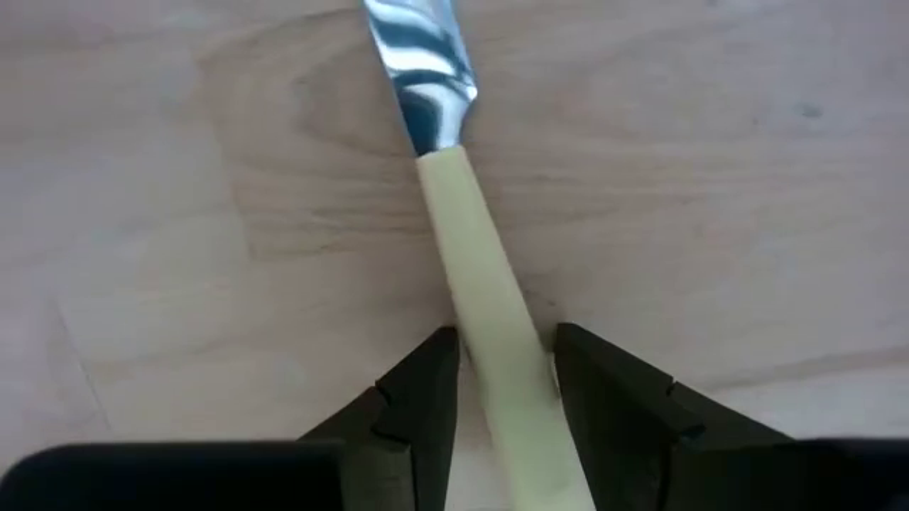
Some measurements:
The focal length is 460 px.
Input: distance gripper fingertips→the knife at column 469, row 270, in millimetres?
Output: 20 millimetres.
